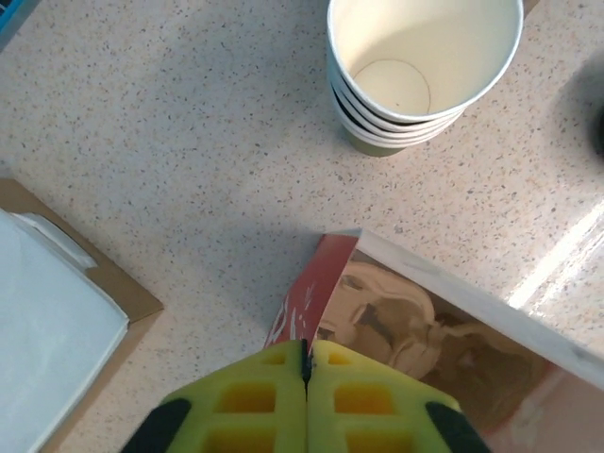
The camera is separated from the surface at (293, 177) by 0.35 m.
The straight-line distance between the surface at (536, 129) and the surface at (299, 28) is 0.24 m.
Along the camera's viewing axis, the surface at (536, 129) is 0.33 m out.
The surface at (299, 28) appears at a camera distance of 0.34 m.
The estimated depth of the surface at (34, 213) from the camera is 0.33 m.
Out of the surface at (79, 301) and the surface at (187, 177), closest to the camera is the surface at (79, 301).
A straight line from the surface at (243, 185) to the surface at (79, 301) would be 0.17 m long.
